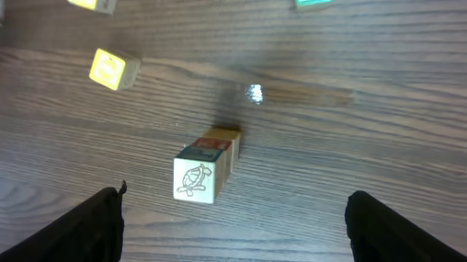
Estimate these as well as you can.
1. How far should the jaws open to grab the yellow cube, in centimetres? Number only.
4.1
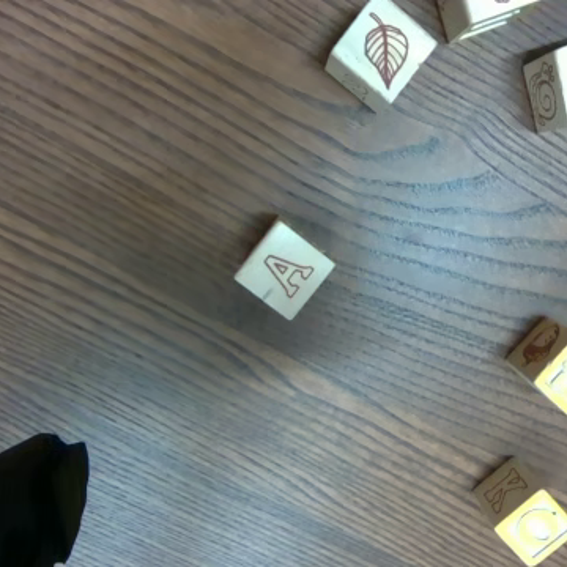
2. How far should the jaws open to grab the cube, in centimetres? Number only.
3.1
